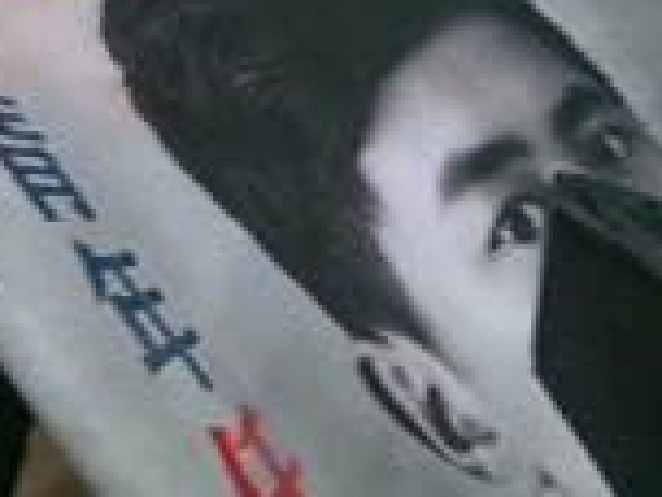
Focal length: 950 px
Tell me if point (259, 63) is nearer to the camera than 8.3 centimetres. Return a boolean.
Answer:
False
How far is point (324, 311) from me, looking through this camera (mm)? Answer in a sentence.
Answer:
The distance between the lens and point (324, 311) is 123 millimetres.
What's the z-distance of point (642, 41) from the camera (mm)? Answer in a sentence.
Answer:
The camera is separated from point (642, 41) by 213 millimetres.
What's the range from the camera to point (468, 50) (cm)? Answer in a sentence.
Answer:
The camera is separated from point (468, 50) by 18.4 centimetres.
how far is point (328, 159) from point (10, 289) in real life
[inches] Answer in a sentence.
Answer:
Going straight from point (10, 289) to point (328, 159) covers 3.3 inches.
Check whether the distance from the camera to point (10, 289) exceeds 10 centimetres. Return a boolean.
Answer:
False
